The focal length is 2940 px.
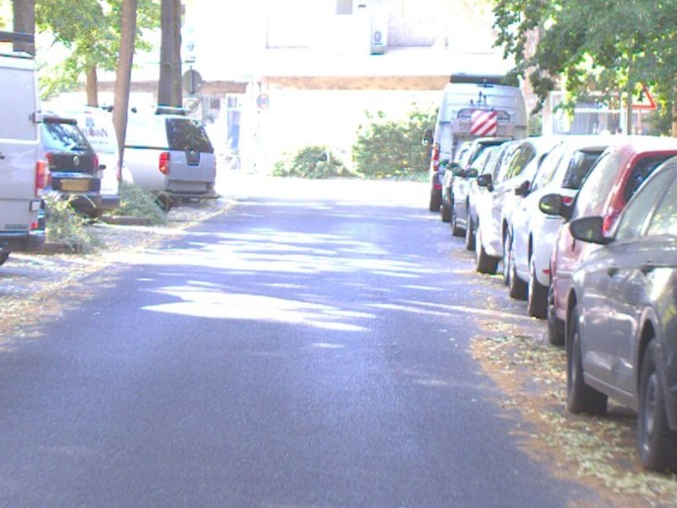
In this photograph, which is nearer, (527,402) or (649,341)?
(649,341)

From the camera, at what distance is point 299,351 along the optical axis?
1968 cm

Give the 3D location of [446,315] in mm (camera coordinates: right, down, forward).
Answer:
(859, 485, 23532)

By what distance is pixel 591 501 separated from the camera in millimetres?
12106

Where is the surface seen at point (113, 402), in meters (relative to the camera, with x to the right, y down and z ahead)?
(-1.23, 0.81, 16.11)

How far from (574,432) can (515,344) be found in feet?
19.2

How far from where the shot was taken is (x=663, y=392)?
1344 cm

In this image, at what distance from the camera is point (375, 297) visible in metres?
25.8

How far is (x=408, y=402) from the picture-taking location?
53.1ft

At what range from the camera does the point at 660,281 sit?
44.5 ft

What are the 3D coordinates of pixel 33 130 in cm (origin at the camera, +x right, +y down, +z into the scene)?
(-267, -106, 2557)

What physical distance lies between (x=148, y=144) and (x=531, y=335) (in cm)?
2581

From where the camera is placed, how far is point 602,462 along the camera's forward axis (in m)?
13.5

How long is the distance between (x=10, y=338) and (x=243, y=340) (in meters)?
1.62

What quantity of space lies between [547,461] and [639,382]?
2.62ft

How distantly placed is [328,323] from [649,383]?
890cm

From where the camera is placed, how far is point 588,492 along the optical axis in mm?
12484

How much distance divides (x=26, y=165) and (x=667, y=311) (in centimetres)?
1333

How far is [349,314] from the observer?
76.8 ft
